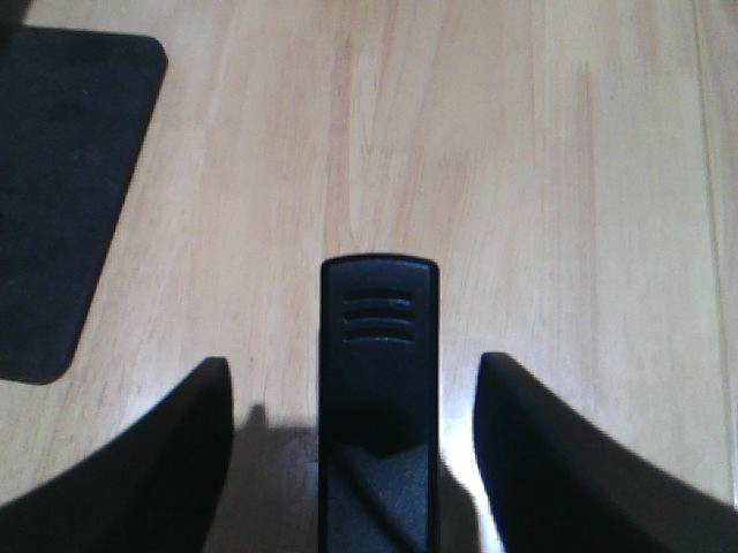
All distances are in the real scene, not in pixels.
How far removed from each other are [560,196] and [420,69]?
0.09 meters

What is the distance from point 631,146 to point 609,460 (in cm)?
20.8

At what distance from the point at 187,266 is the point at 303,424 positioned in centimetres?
8.7

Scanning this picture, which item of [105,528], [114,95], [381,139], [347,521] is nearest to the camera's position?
[105,528]

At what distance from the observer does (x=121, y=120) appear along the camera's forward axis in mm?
282

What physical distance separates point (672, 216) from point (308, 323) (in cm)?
15.8

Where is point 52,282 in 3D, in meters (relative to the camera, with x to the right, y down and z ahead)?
(-0.129, 0.012, 0.252)

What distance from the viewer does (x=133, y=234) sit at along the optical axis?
261 millimetres

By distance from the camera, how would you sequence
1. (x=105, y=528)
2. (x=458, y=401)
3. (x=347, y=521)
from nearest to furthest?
(x=105, y=528)
(x=347, y=521)
(x=458, y=401)

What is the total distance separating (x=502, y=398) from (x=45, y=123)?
0.27 meters

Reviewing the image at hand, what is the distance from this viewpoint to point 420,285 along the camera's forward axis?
151 millimetres

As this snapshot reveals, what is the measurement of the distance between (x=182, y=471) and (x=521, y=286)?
0.18m

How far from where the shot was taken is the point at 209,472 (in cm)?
8.2

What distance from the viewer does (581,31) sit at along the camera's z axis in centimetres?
28.1

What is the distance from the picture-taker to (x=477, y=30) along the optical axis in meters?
0.29

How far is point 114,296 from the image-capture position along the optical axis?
0.823ft

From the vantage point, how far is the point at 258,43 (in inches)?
11.81

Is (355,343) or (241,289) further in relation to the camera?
(241,289)

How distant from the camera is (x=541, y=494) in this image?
71mm

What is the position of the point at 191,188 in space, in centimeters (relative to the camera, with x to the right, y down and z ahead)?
(-7.3, -3.2, 26.8)

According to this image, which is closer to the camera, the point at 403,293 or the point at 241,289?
the point at 403,293

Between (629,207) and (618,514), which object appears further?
(629,207)

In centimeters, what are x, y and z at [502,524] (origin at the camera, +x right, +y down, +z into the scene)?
(2.4, 4.2, 9.0)
